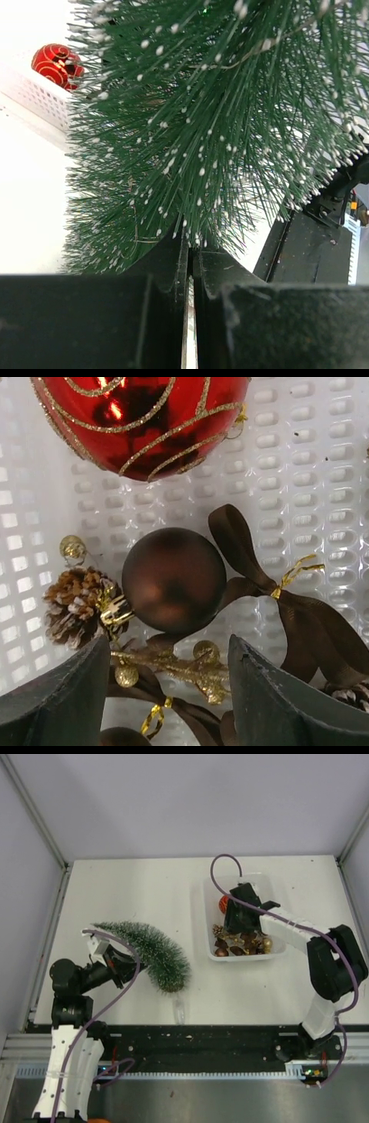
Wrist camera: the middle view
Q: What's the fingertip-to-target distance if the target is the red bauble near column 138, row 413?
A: Estimated at 0.088 m.
